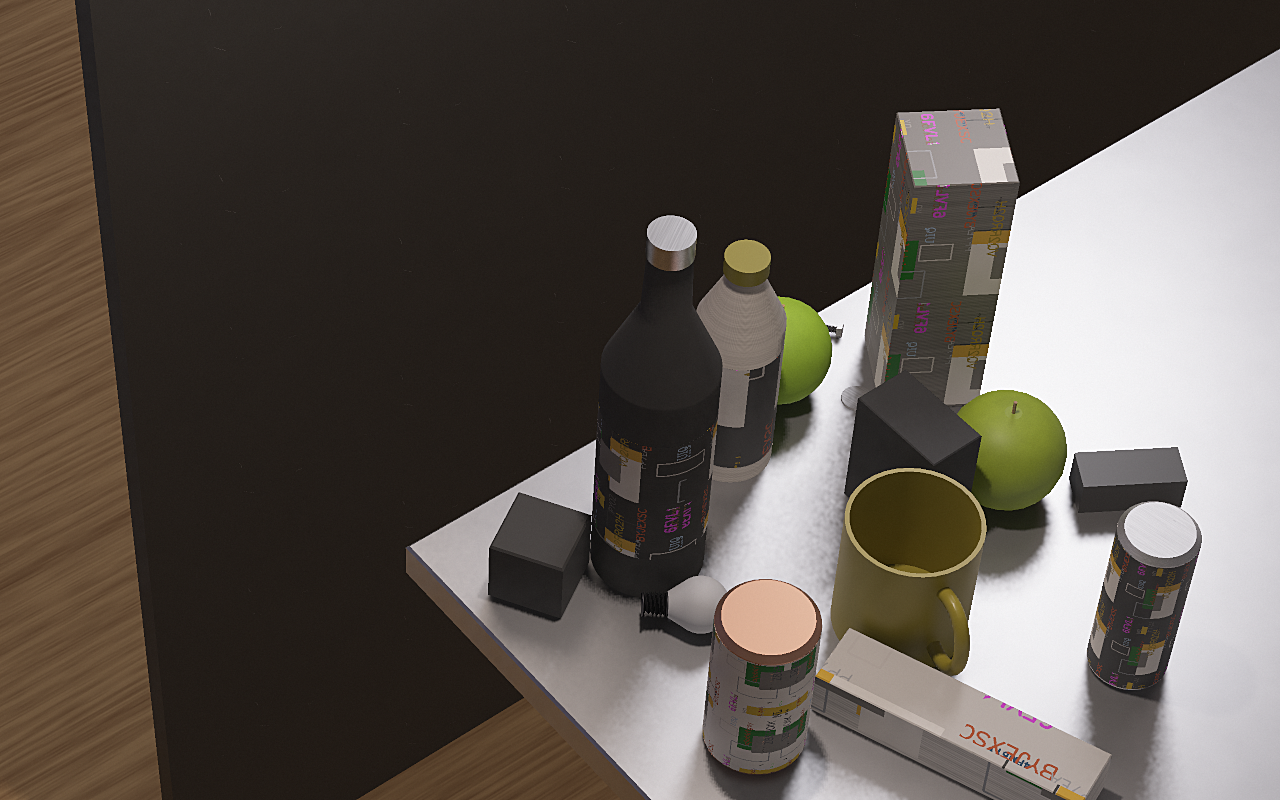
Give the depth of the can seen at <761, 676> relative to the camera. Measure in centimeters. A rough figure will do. 194
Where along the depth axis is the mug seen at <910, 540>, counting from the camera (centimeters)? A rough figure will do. 212
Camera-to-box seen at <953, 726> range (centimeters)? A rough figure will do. 201
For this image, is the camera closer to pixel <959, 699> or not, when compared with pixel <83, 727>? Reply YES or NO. YES
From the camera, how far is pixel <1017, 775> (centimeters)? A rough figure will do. 199
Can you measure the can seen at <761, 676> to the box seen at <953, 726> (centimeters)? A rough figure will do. 15
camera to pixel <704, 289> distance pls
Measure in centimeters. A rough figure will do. 284
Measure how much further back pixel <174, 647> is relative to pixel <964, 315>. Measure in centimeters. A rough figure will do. 48
